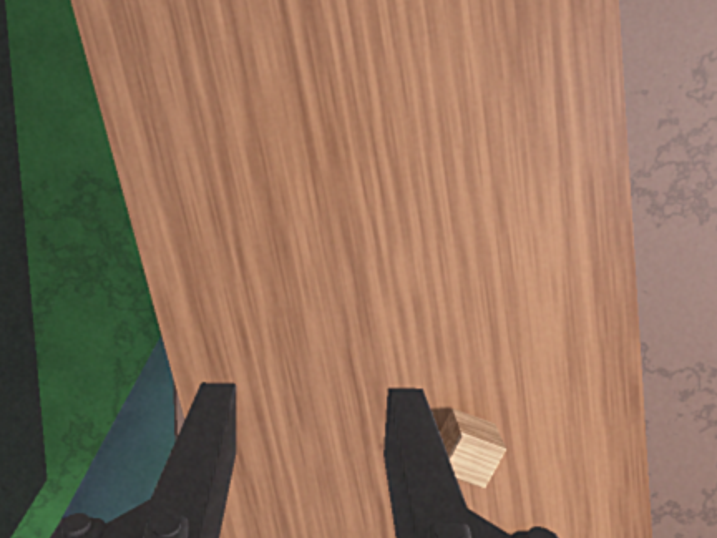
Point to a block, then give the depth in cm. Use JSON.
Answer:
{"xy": [472, 447], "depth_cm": 34.0}

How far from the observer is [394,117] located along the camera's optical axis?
31.0 cm

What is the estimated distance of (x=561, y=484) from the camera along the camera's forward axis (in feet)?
1.24

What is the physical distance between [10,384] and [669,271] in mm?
898

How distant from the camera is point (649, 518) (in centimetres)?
38.9

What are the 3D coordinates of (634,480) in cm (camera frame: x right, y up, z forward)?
(14.8, -11.3, 38.1)

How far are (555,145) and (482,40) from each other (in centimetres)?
6.0

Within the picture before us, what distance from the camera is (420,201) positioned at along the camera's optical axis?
323 millimetres

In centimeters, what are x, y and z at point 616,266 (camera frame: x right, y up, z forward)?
(12.6, 0.2, 33.9)

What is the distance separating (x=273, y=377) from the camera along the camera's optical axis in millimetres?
350

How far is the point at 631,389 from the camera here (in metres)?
0.36

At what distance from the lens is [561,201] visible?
1.073ft

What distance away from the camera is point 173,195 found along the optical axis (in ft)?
1.04
